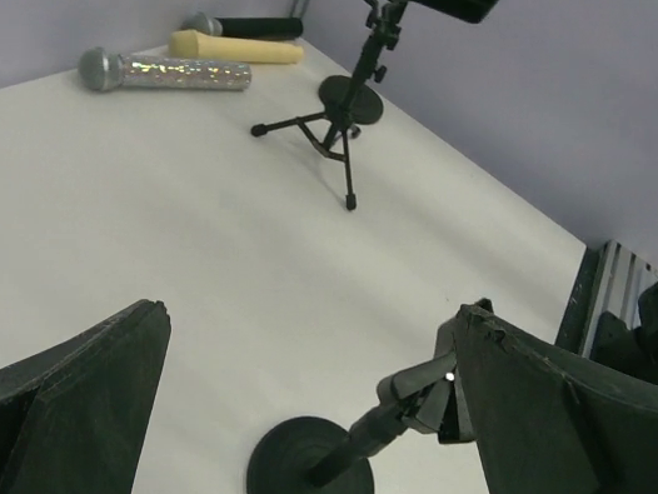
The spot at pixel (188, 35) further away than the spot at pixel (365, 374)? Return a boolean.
true
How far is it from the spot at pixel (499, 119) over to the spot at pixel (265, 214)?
~0.504 m
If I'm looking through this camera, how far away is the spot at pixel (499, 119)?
~0.869 m
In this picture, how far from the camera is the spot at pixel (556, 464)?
~0.087 m
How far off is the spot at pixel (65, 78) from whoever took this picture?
~0.612 m
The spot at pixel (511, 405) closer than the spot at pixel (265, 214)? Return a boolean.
true
